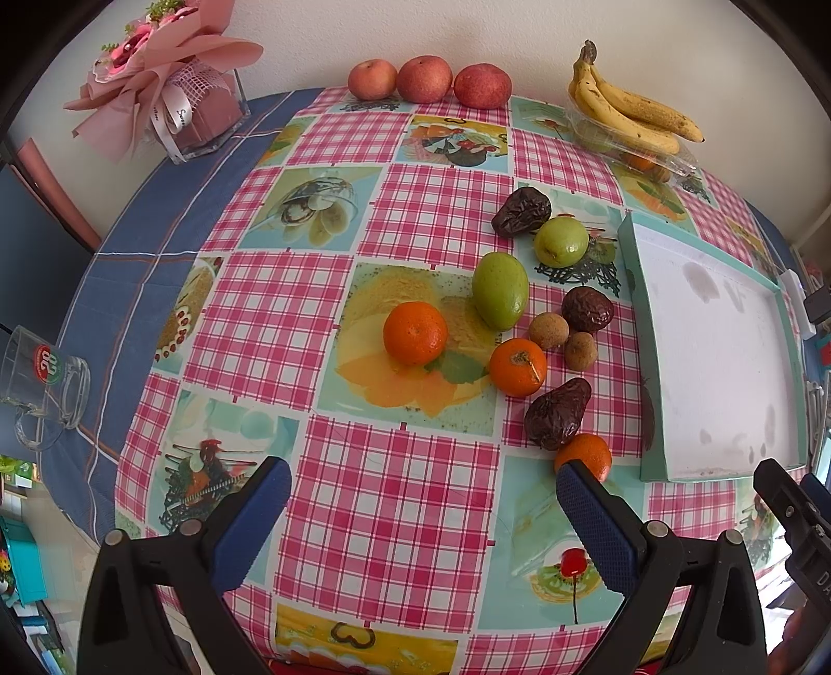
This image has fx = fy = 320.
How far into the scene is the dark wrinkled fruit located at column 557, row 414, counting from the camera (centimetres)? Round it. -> The depth is 17 centimetres.
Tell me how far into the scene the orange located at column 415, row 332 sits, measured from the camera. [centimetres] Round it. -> Around 18 centimetres.
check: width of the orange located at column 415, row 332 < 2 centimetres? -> no
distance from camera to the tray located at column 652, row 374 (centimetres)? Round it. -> The tray located at column 652, row 374 sits about 18 centimetres away.
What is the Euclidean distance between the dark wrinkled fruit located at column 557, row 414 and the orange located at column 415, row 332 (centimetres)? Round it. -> It's about 9 centimetres.
